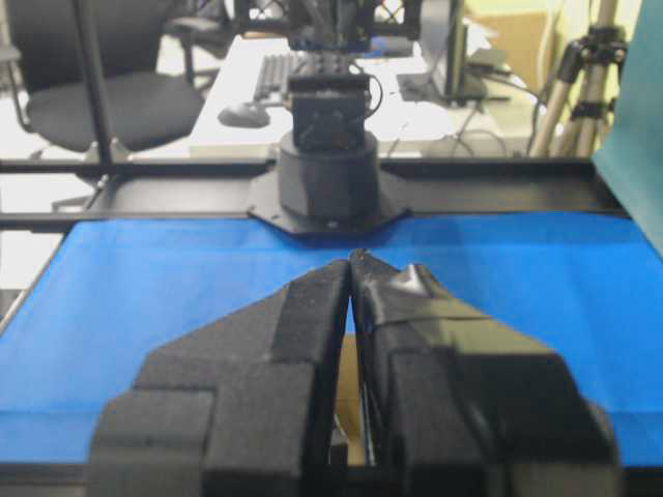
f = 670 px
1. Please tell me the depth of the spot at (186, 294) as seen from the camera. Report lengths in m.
0.685 metres
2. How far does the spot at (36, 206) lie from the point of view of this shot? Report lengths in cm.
89.6 centimetres
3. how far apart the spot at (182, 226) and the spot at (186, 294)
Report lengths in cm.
15.0 centimetres
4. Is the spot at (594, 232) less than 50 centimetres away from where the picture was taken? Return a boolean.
False
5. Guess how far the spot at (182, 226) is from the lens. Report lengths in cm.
81.2 centimetres
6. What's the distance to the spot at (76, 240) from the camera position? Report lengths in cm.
77.9 centimetres
